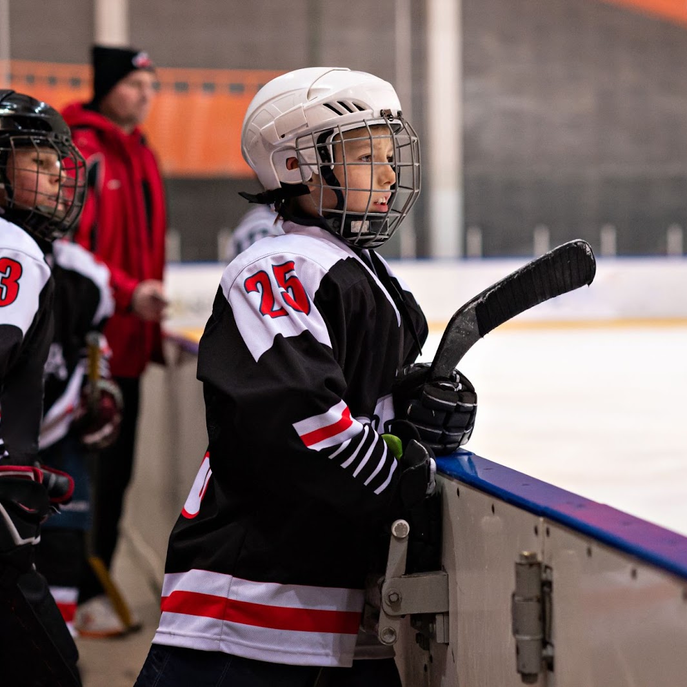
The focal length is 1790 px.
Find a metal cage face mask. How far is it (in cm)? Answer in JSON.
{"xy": [364, 177], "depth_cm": 273.4}
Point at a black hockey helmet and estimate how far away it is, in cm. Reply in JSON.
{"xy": [5, 146], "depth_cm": 322.6}
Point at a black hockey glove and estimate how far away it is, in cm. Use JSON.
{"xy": [8, 517], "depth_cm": 291.4}
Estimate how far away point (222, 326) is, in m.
2.646
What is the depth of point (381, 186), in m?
2.742
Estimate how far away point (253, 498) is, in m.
2.666
